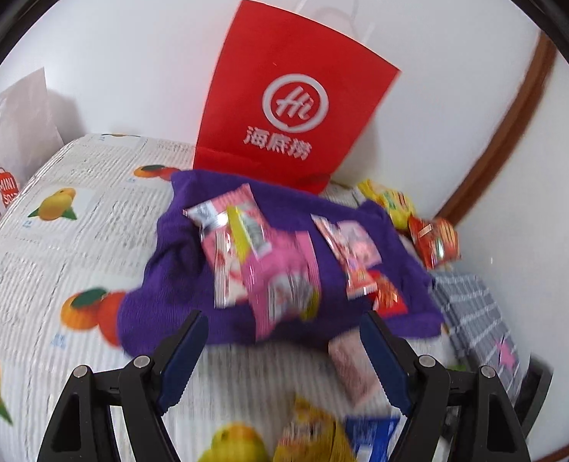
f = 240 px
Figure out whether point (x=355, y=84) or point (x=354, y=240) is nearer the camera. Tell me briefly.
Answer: It looks like point (x=355, y=84) is nearer.
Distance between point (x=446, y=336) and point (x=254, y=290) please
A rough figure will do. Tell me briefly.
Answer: 0.33 m
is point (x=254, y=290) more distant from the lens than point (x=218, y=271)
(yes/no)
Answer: no
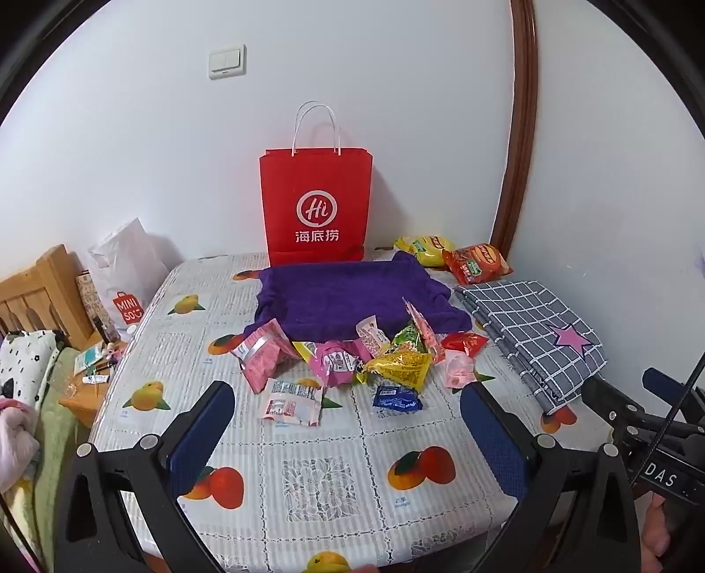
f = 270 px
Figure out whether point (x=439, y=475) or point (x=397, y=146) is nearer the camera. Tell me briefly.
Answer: It looks like point (x=439, y=475) is nearer.
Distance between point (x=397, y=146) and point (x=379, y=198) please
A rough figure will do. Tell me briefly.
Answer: 0.15 m
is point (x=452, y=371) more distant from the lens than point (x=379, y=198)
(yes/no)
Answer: no
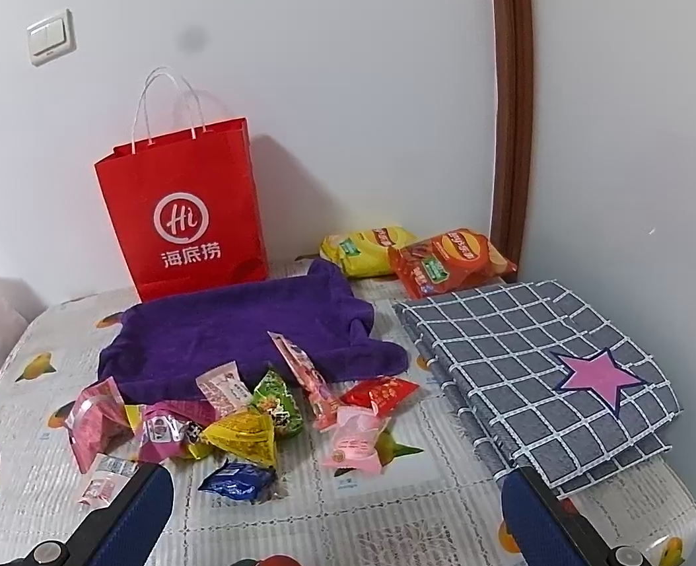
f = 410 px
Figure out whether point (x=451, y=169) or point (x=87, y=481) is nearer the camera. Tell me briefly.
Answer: It looks like point (x=87, y=481) is nearer.
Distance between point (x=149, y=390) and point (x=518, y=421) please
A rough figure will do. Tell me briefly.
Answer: 0.40 m
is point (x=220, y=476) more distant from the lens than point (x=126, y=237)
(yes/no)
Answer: no
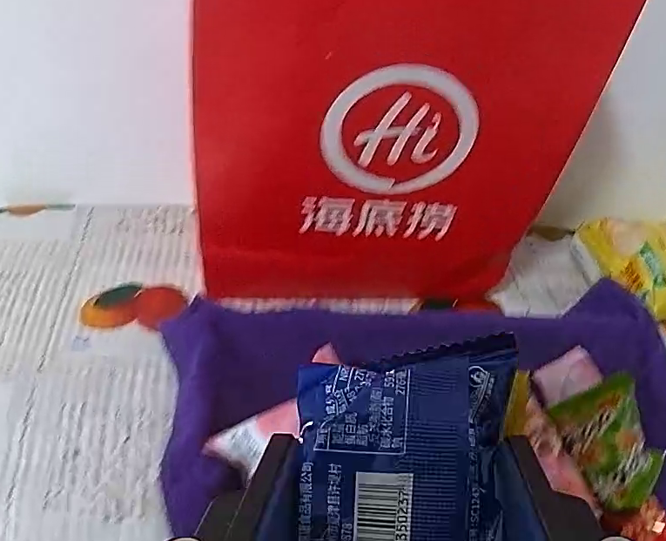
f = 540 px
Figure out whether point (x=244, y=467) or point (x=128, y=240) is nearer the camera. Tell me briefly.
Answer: It looks like point (x=244, y=467) is nearer.
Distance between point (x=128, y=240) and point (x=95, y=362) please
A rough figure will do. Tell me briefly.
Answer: 0.12 m
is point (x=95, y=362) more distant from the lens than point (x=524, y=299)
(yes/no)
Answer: no
